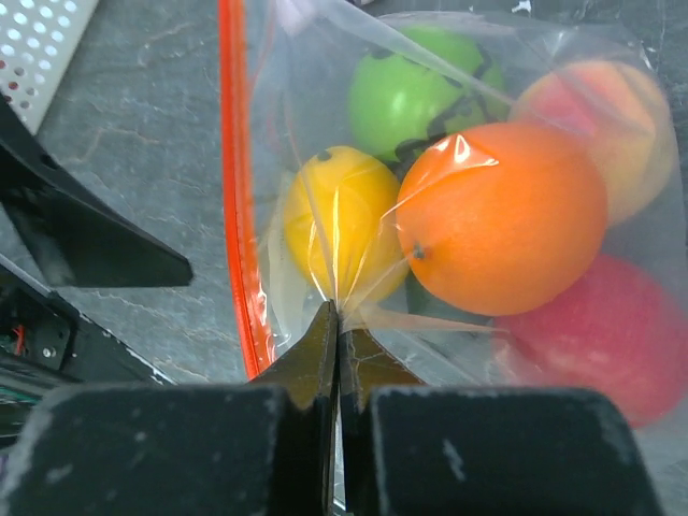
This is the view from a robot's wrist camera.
**Question:** In terms of distance from the camera, does the point at <0, 223> exceed the point at <534, 110>? Write 1 for yes and 0 for no.
**Answer:** 1

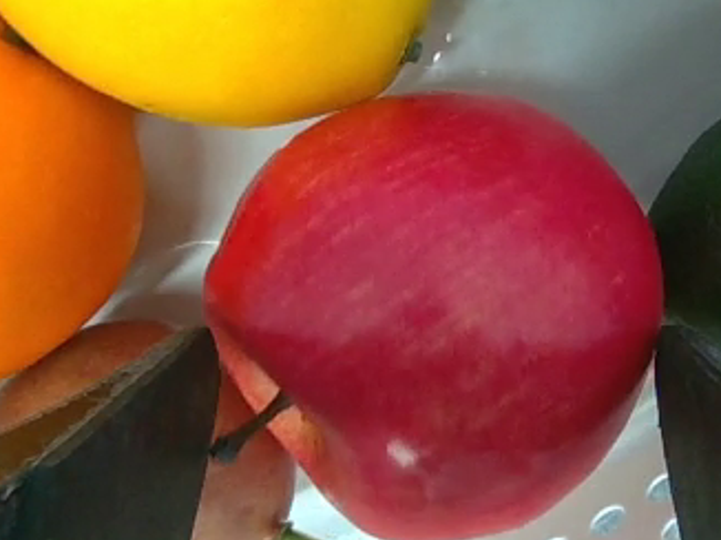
**Question:** In terms of distance from the camera, does the point at <102, 91> exceed the point at <534, 379>? Write 1 for yes and 0 for no.
**Answer:** 1

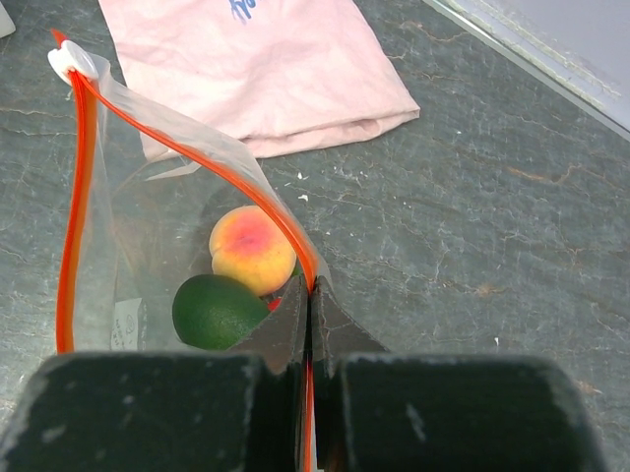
**Question:** In terms of distance from the camera, does the point at <23, 260> exceed the point at <439, 189>? Write 1 for yes and 0 for no.
**Answer:** 0

